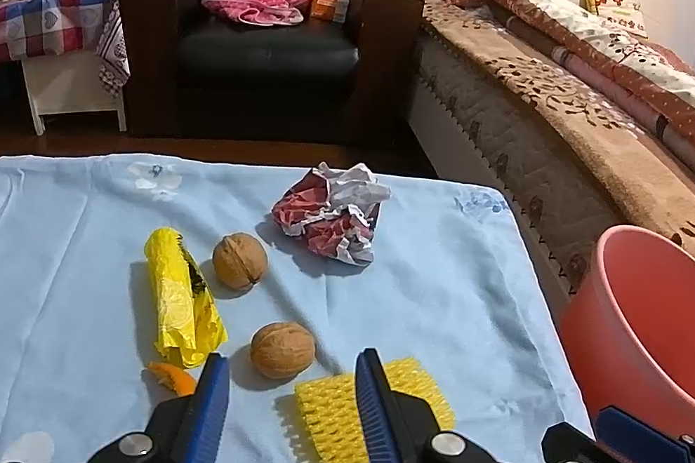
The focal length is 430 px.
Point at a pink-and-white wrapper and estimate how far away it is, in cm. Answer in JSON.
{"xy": [331, 210], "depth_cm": 31.8}
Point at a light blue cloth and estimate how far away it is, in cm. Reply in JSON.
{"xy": [15, 346], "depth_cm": 23.6}
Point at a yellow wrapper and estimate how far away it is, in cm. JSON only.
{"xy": [190, 330], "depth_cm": 23.9}
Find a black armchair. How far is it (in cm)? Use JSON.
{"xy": [315, 81], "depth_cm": 121.5}
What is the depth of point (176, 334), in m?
0.235
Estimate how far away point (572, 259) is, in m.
0.580
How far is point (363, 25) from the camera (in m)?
1.125
